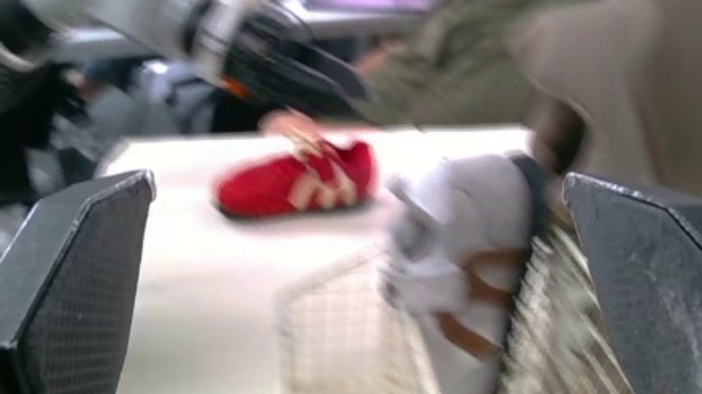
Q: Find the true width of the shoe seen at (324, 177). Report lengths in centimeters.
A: Around 6.0 centimeters
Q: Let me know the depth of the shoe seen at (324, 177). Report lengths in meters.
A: Around 0.591 meters
